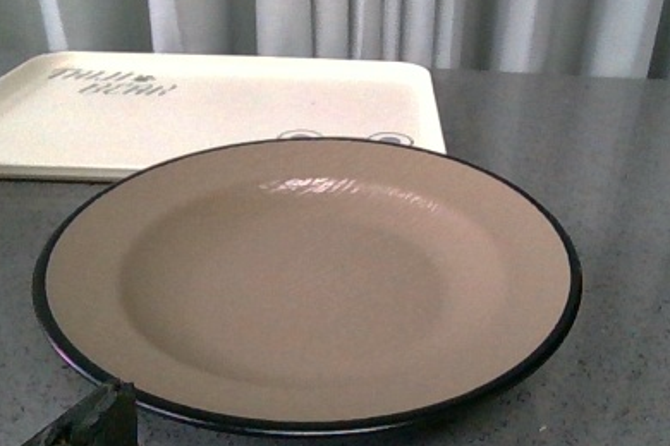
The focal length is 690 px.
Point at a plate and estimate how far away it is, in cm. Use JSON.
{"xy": [277, 287], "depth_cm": 32.3}
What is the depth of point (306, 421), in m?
0.203
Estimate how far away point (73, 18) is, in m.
0.717
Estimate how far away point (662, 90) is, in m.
0.662
